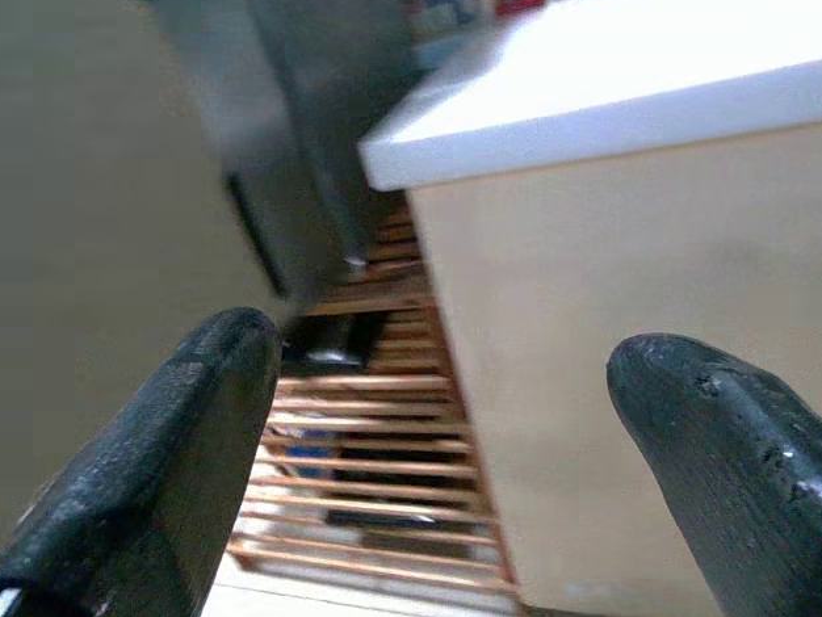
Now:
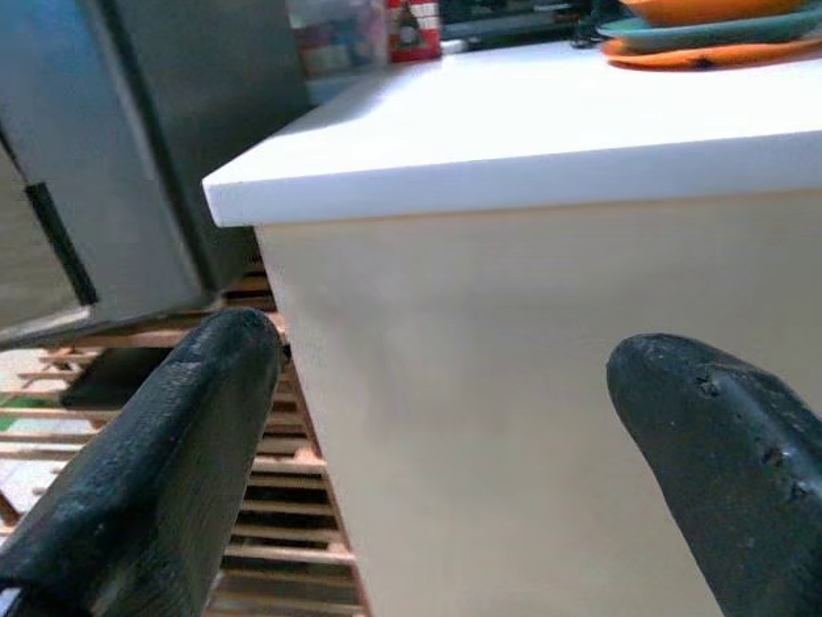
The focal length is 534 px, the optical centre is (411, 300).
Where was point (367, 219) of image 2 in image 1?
[522, 173]
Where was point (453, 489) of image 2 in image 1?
[607, 452]
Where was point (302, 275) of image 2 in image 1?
[451, 237]
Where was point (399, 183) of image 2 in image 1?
[561, 129]
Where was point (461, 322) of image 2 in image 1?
[623, 275]
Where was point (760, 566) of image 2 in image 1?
on the gripper
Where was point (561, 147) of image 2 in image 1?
[755, 68]
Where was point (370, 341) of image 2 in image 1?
[521, 302]
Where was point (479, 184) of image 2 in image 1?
[654, 121]
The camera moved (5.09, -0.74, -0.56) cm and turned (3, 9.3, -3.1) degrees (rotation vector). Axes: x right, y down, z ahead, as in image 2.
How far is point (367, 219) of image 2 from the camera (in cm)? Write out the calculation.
In image 1: (522, 173)
Lens distortion: small
Corrected for the turn = (522, 173) rotated by (-3, -9.3, 3.1) degrees = (439, 208)
Disparity in x = 439 − 367 = 72 px
Pixels from centre = 439 − 411 = 28 px
Depth = (focal length × move right − pixels from centre × move ahead) ÷ disparity = (534 × 5.09 − 28 × (-0.56)) ÷ 72 = (2718.06 − (-15.68)) ÷ 72 = 2733.74 ÷ 72 = 38.0 cm
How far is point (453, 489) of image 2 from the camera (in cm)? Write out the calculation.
In image 1: (607, 452)
Lens distortion: small
Corrected for the turn = (607, 452) rotated by (-3, -9.3, 3.1) degrees = (507, 483)
Disparity in x = 507 − 453 = 54 px
Pixels from centre = 507 − 411 = 96 px
Depth = (focal length × move right − pixels from centre × move ahead) ÷ disparity = (534 × 5.09 − 96 × (-0.56)) ÷ 54 = (2718.06 − (-53.76)) ÷ 54 = 2771.82 ÷ 54 = 51.3 cm
